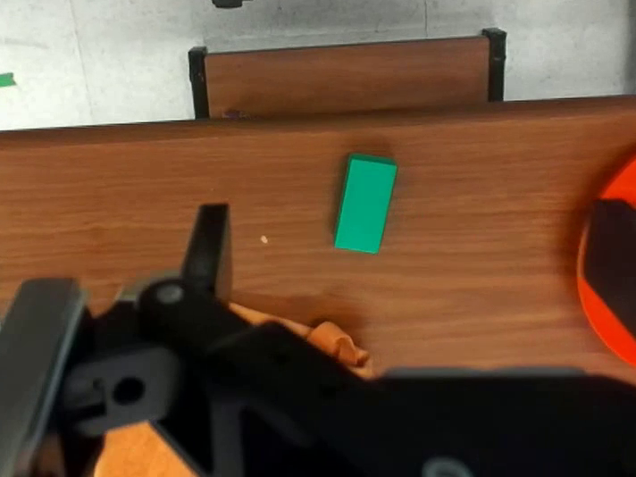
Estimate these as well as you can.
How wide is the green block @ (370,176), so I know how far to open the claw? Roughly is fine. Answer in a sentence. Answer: I'd estimate 0.03 meters.
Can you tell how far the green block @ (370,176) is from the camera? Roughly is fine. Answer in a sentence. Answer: I'd estimate 0.42 meters.
